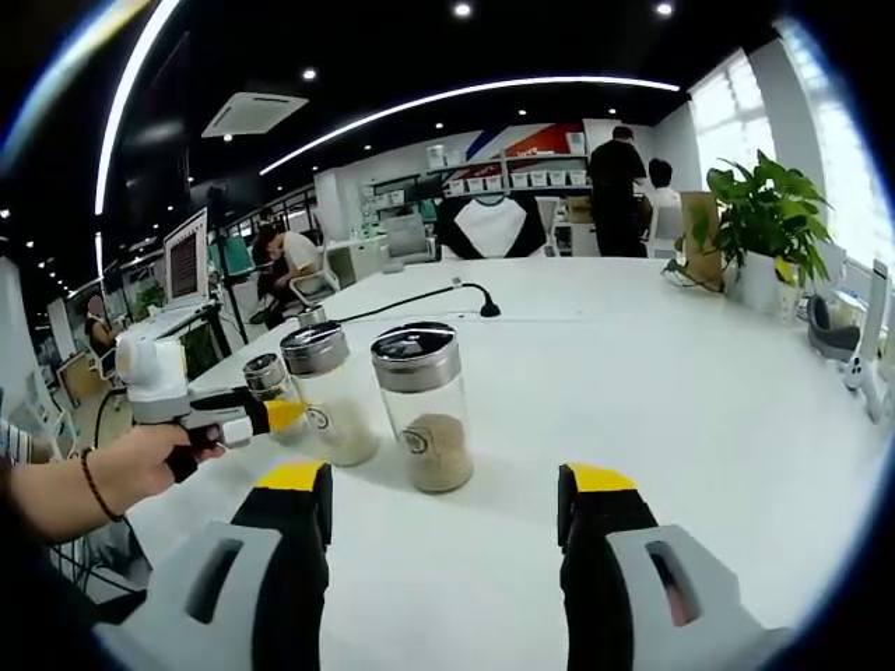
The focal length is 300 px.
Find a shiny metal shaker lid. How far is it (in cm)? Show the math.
Position in the image: (414, 355)
Edge pixels: (373, 366), (457, 349)
Size in pixels = √((457 - 373)² + (366 - 349)²) = 86 px
True size ≈ 4.9 cm
Distance = focal length × true size / size in pixels = 300 × 4.9 / 86 = 17.1 cm
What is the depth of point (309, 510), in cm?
7.2
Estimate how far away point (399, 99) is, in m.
3.010
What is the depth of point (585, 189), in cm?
386.9
